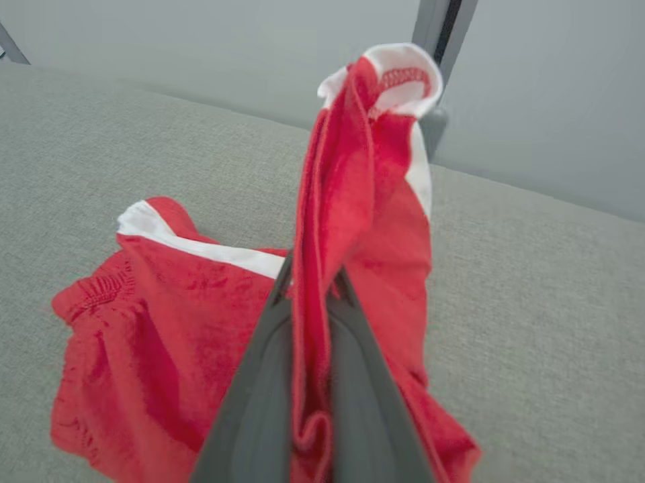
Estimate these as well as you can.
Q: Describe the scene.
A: A gripper with dark fingers is pinching a crumpled red garment with white trim and lifting part of it. The rest of the fabric lies on a plain gray surface. Behind it are pale gray panels with a vertical metal strip.
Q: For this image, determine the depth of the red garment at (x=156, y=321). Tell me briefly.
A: Maybe 150 mm.
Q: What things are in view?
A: A red and white garment, dark gripper fingers, a gray surface and a pale panel behind it with a vertical metal strip are in view.
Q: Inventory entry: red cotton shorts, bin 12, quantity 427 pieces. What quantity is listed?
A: The listed quantity is 427 pieces.
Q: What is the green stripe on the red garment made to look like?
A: The stripe on the red garment is white, not green.
